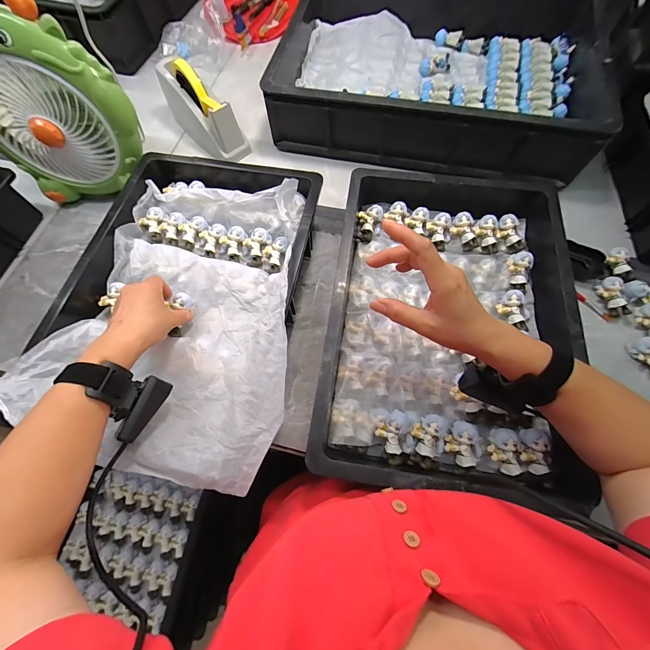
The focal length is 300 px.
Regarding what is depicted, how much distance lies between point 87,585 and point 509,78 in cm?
127.0

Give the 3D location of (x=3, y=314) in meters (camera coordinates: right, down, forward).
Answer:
(-0.520, -0.017, 0.481)

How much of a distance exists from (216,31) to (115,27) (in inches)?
7.99

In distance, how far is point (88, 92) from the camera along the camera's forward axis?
412 mm

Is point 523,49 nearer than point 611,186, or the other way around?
point 611,186

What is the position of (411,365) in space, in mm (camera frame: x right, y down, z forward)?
(119, 56, 411)

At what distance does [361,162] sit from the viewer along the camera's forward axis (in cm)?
59.1

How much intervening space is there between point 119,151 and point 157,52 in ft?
1.402

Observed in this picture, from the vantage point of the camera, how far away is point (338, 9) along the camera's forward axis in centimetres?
64.8

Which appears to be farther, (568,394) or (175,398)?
(175,398)

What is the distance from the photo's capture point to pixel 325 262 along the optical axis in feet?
1.678

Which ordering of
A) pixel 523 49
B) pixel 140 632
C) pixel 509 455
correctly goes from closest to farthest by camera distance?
1. pixel 140 632
2. pixel 509 455
3. pixel 523 49

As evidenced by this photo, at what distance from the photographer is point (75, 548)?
2.028 ft

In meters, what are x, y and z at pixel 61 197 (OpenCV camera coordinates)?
(-0.479, -0.231, 0.542)

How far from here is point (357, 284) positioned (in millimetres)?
461

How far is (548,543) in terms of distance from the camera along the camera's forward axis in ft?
0.655

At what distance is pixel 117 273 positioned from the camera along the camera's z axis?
44.5 centimetres

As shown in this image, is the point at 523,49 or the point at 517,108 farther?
the point at 523,49

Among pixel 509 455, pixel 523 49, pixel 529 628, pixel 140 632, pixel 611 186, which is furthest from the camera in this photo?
pixel 523 49

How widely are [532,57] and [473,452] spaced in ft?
2.410

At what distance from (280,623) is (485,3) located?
0.996m

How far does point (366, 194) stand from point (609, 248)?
1.210 feet

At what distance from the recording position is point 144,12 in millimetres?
664
